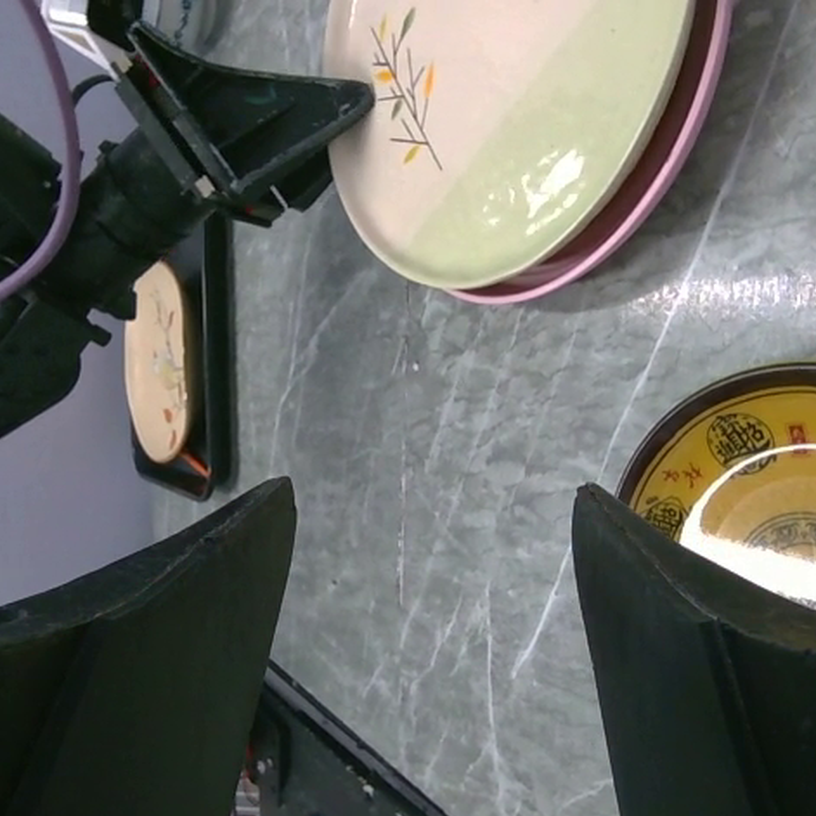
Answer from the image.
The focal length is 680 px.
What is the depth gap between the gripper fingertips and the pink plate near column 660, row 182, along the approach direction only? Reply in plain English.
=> In the gripper's forward direction, the gap from the tips to the pink plate near column 660, row 182 measures 12.7 cm.
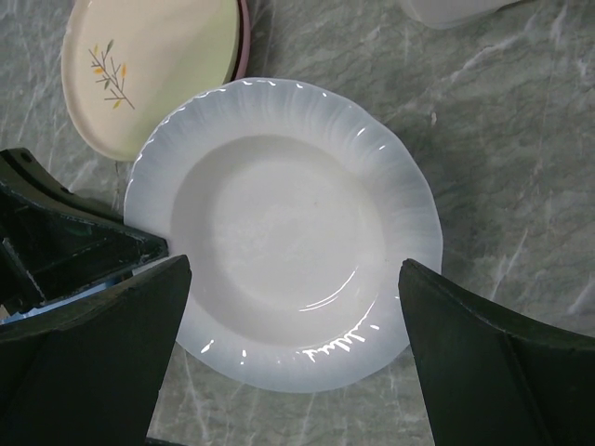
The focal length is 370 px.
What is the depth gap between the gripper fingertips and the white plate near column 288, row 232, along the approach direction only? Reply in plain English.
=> In the gripper's forward direction, the gap from the tips to the white plate near column 288, row 232 measures 8.1 cm.
